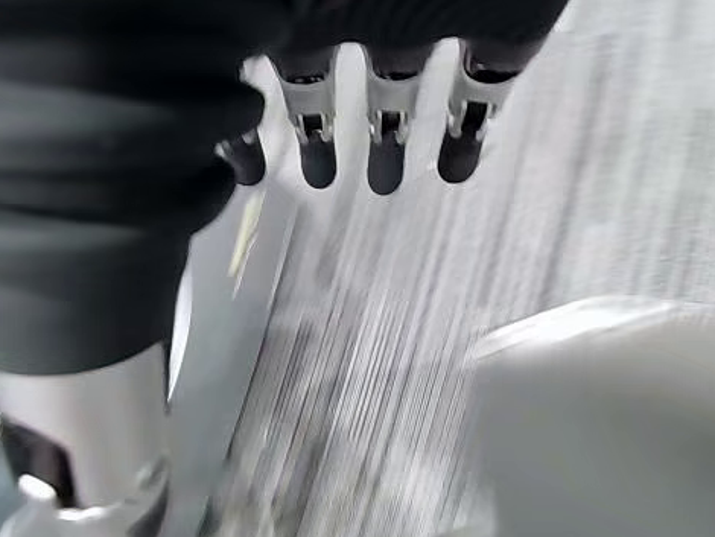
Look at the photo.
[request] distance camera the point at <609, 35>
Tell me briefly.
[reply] In camera coordinates, the point at <609, 35> has a depth of 60.6 cm.
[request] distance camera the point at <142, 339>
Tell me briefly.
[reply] In camera coordinates, the point at <142, 339> has a depth of 6.3 cm.
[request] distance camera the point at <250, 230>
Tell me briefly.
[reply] In camera coordinates, the point at <250, 230> has a depth of 51.9 cm.
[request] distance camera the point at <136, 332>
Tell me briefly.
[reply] In camera coordinates, the point at <136, 332> has a depth of 6.1 cm.
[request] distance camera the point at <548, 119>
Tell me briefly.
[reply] In camera coordinates, the point at <548, 119> has a depth of 60.7 cm.
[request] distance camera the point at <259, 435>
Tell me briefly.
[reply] In camera coordinates, the point at <259, 435> has a depth of 61.9 cm.
